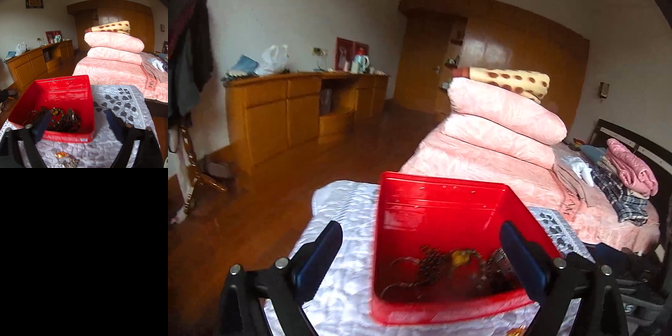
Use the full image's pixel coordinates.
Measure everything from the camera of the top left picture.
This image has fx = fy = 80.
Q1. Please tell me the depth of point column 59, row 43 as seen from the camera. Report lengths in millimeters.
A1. 1999

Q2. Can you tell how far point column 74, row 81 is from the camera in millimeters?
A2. 323

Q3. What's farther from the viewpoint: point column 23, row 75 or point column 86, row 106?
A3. point column 23, row 75

